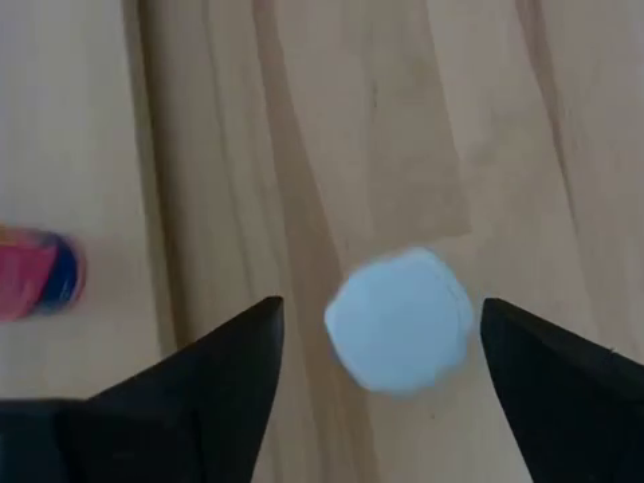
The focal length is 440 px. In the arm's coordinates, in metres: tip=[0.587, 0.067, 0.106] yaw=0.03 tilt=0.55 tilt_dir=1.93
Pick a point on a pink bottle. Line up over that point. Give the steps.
Pink bottle: at (2, 273)
Spot straight below the gripper: (398, 321)
Offset right in the image ≈ -0.145 m
Offset up in the image ≈ 0.017 m
Image right, in the arm's axes = (cos(yaw), sin(yaw)) = (cos(0.03), sin(0.03)) = (1.000, 0.030)
Image up, in the arm's axes = (-sin(yaw), cos(yaw)) = (-0.030, 1.000)
Move = offset right × image right + offset up × image up = -0.145 × (1.000, 0.030) + 0.017 × (-0.030, 1.000) = (-0.146, 0.013) m
New position = tip + move = (0.587, 0.067) + (-0.146, 0.013) = (0.441, 0.080) m
Distance to move = √((-0.146)² + 0.013²) = 0.147 m
Already lined up (within 0.02 m)? 0.147 ≥ 0.02, so no
